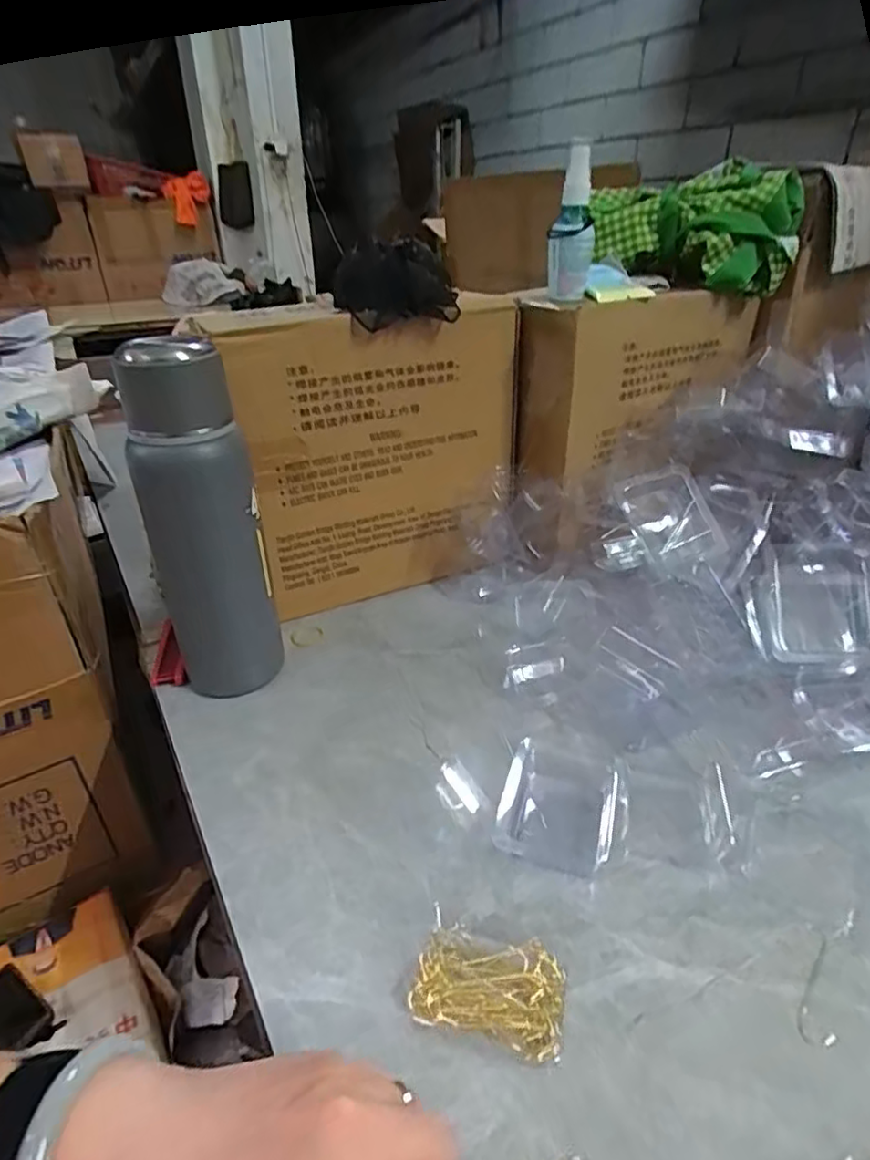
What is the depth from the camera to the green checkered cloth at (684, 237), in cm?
61.3
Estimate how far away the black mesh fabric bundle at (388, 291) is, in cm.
51.1
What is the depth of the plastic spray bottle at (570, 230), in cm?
52.5
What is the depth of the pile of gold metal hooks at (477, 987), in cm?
31.0
